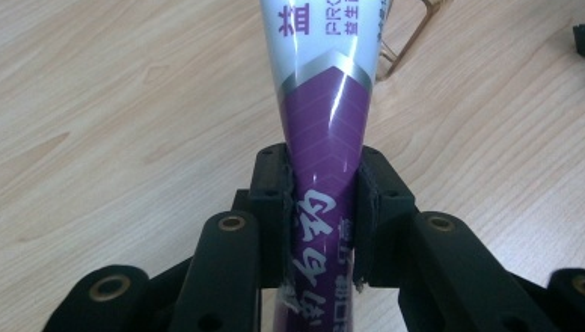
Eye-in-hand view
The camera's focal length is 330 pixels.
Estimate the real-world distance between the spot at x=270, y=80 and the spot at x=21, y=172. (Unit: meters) 0.182
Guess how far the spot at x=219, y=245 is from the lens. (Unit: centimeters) 6.6
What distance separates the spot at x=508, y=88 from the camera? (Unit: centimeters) 22.5
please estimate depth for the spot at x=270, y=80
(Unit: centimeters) 23.3
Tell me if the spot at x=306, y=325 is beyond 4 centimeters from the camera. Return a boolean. true
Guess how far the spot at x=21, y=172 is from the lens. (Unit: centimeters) 21.8
